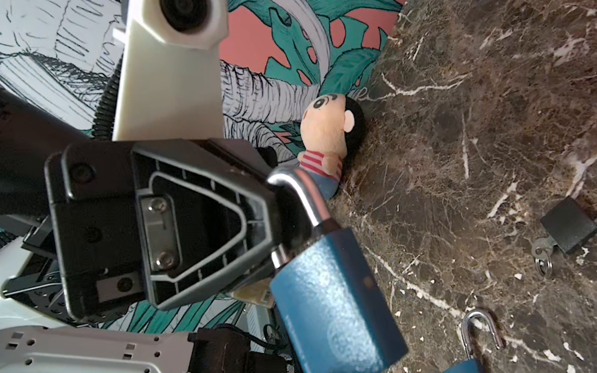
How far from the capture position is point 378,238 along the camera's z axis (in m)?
0.454

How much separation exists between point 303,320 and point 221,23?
0.131 meters

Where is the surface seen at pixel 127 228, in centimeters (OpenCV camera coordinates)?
(-6.9, 1.7, 16.3)

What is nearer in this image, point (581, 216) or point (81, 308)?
point (81, 308)

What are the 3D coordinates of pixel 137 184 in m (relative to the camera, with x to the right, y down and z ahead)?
(-0.062, 0.000, 0.156)

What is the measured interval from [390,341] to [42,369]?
0.463 meters

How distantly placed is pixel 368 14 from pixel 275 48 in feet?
0.638

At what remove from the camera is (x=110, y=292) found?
166mm

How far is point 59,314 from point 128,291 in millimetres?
151

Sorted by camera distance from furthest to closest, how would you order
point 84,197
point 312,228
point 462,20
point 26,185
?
point 462,20 → point 26,185 → point 84,197 → point 312,228

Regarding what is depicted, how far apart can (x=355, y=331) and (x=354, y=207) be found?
0.462 m

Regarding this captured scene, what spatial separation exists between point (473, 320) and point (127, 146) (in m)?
0.281

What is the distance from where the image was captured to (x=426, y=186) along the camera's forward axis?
40.2cm

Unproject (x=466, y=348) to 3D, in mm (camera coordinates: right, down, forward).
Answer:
(141, 127, 270)

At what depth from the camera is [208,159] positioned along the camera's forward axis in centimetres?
14.0

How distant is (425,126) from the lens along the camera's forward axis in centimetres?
44.8

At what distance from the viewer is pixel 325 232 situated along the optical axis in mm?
93

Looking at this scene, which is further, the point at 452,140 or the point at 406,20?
the point at 406,20

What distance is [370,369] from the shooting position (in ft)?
0.261

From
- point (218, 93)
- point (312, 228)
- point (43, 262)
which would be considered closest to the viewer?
point (312, 228)

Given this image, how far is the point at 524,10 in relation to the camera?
0.357 m

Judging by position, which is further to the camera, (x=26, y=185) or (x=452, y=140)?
(x=452, y=140)

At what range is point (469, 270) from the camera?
304mm
